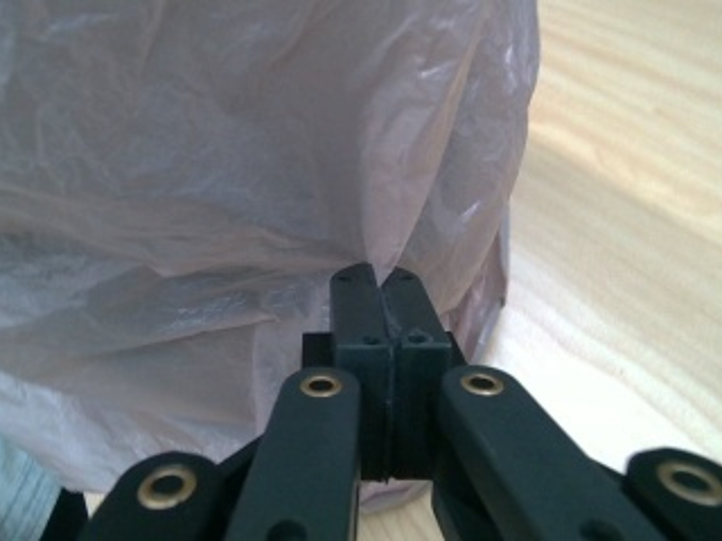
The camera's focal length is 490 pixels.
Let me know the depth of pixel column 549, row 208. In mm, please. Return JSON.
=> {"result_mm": 304}
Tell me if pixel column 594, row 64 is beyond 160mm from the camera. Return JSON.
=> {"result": true}
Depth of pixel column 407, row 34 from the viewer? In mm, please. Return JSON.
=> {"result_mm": 91}
